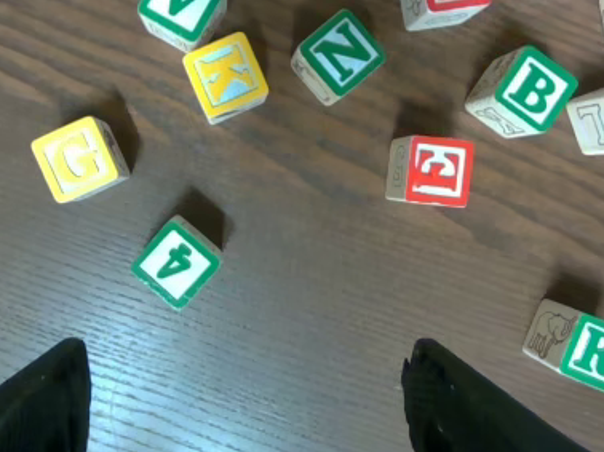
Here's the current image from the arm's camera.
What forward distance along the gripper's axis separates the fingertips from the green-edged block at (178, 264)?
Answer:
120 millimeters
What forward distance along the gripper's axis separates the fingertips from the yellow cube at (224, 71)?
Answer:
156 millimeters
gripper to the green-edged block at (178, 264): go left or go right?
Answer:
left
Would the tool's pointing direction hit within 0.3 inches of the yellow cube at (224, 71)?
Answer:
nope
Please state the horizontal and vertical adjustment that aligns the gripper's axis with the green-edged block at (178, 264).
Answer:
left: 28 millimeters / down: 59 millimeters
